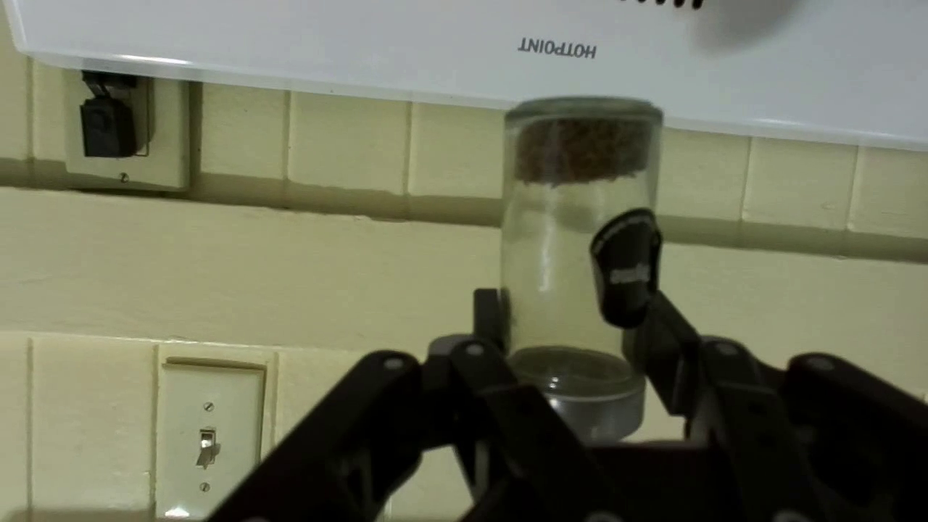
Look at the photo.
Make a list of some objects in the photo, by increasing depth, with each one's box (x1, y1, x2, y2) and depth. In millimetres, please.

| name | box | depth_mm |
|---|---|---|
| white Hotpoint appliance | [4, 0, 928, 150] | 334 |
| wall outlet | [62, 70, 190, 191] | 348 |
| light switch | [155, 362, 265, 520] | 382 |

